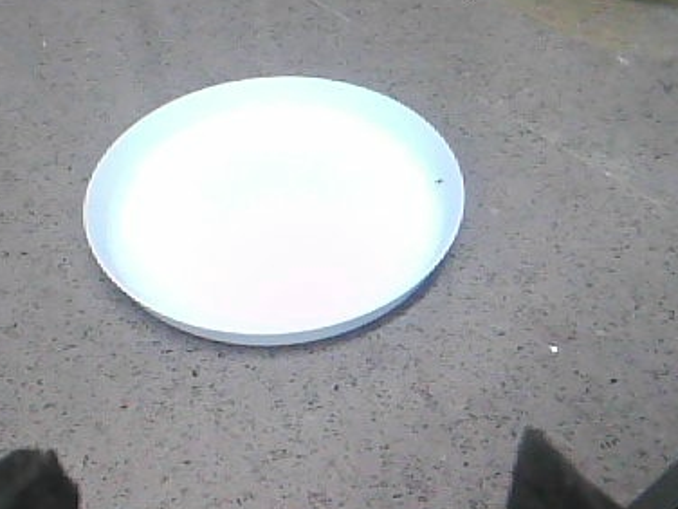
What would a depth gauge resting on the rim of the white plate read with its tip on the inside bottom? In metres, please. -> About 0.015 m
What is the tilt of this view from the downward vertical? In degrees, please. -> About 45 deg
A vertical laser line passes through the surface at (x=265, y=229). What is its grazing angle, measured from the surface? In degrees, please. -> About 90 deg
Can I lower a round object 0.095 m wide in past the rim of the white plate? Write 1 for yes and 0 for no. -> 1
